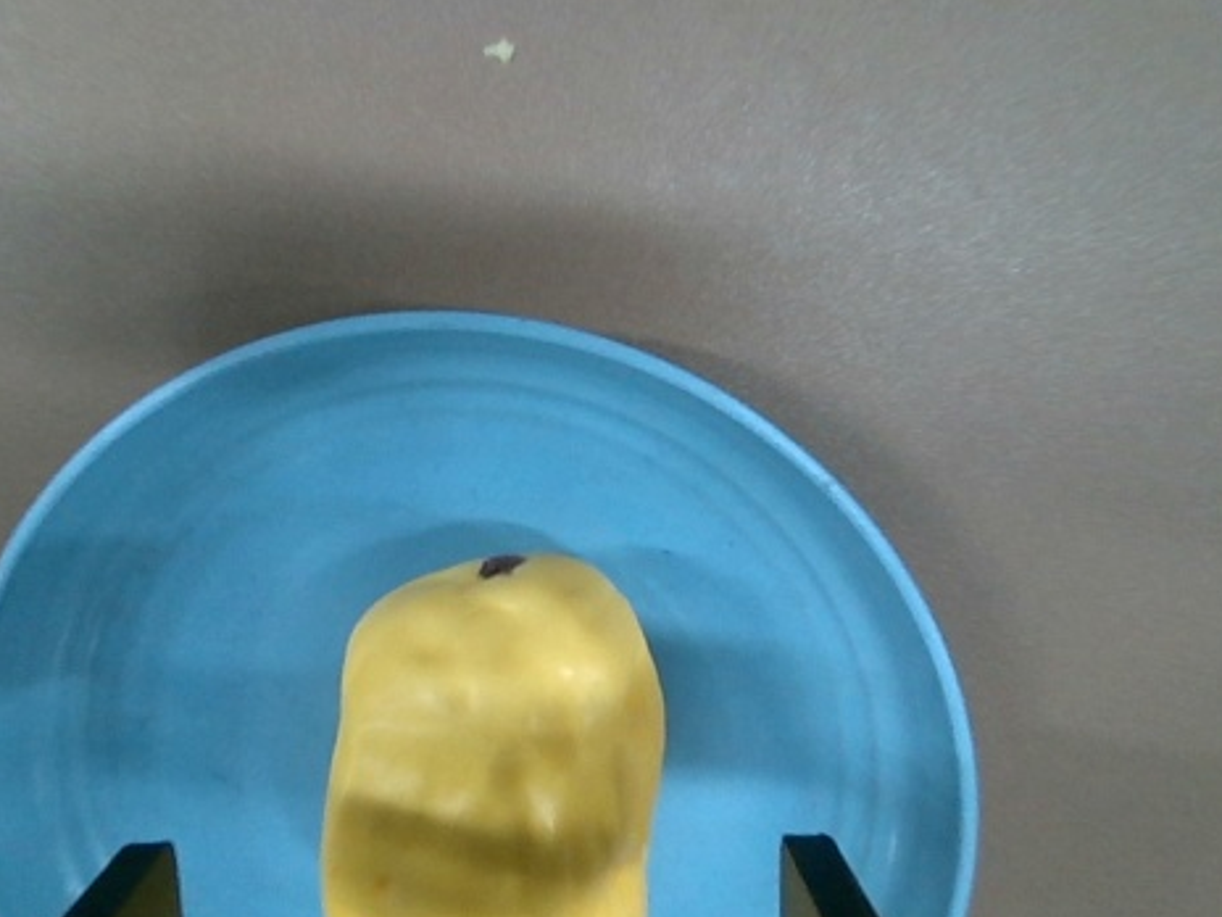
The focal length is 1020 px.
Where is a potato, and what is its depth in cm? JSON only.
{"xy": [488, 802], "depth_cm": 16.0}
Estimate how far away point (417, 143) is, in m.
0.189
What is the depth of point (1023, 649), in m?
0.200
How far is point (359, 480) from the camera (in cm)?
19.6
